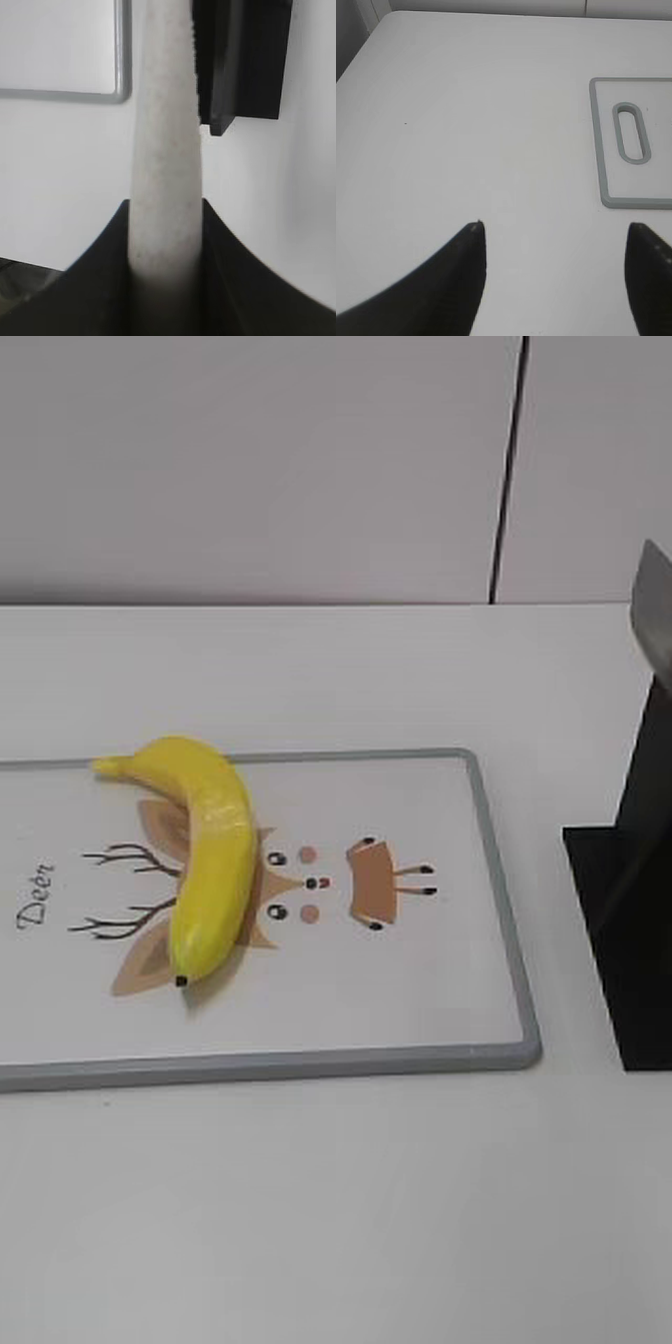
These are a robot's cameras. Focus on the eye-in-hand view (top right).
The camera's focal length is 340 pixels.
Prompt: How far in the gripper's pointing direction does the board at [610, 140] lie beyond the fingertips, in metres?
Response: 0.329 metres from the fingertips.

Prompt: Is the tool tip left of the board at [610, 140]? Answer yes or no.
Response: yes

